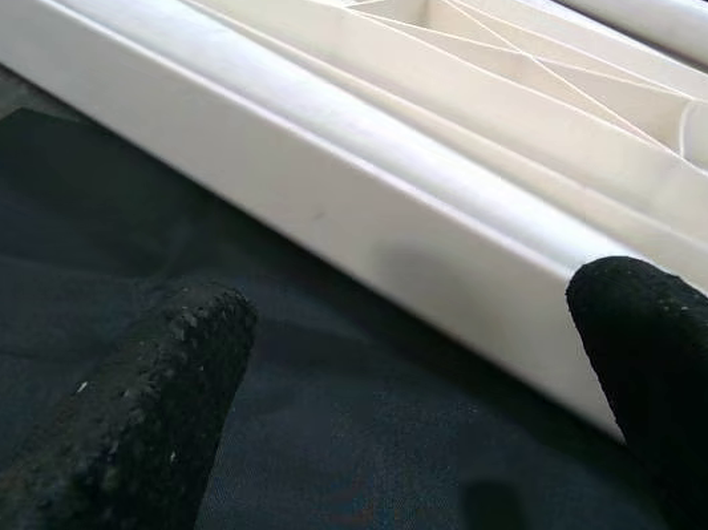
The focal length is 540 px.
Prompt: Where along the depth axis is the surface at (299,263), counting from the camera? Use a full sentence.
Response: Seen from the camera, the surface at (299,263) lies at a depth of 169mm.

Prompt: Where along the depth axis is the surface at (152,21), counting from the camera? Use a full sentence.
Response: The surface at (152,21) is at a depth of 173mm.

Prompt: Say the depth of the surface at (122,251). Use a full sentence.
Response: The surface at (122,251) appears at a camera distance of 163mm.

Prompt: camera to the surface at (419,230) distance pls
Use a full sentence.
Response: The surface at (419,230) has a depth from the camera of 146mm.

